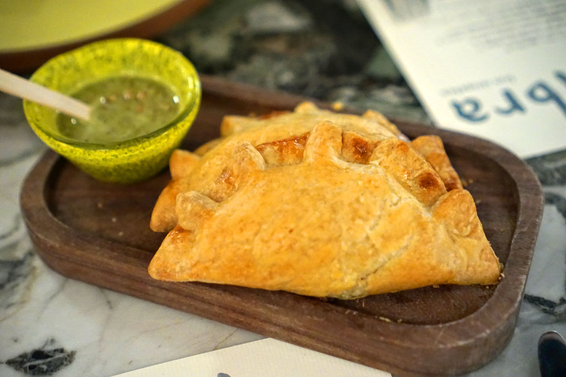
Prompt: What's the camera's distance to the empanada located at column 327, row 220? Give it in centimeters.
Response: 26.9 cm

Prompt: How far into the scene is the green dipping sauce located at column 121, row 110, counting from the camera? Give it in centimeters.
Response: 33.1 cm

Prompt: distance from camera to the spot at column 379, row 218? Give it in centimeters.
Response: 27.0 cm

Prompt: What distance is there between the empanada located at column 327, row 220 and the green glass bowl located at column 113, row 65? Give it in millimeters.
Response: 138 mm

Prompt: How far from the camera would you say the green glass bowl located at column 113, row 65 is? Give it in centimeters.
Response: 34.3 cm

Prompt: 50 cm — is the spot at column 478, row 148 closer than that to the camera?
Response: Yes

